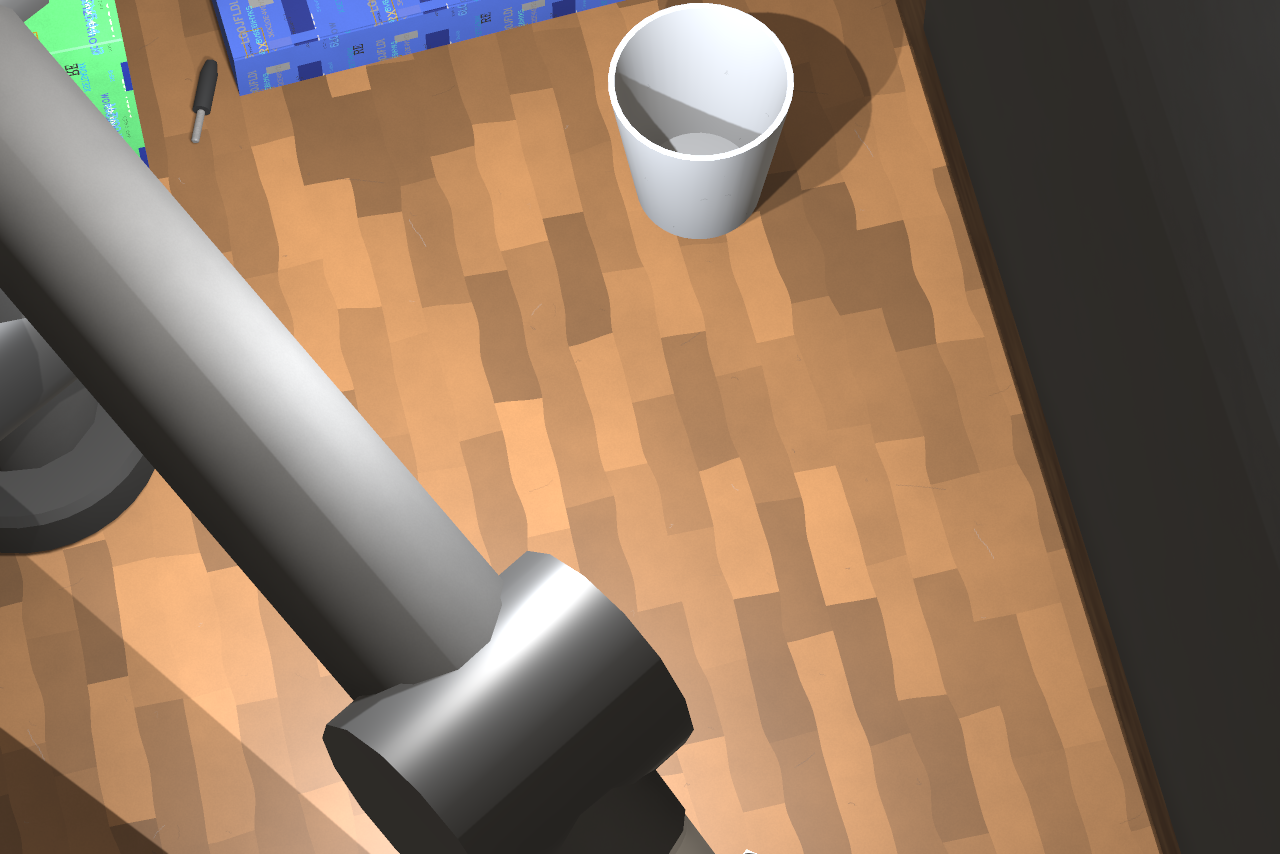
In camera coordinates, the plug near (204, 96) has a depth of 2.05m.
Comparing how far the point at (1211, 419) and the cup near (700, 108) are from the camera, the nearer is the cup near (700, 108).
The distance from the cup near (700, 108) to the plug near (204, 96) is 0.25m.
Along the camera's viewing axis, the point at (659, 143) is 2.04m out.
The point at (301, 98) has a depth from the camera of 2.06m.
Measured from the camera, the farther of the point at (641, 82) and the point at (544, 577) is the point at (641, 82).
The point at (482, 545) sits 1.94m from the camera.
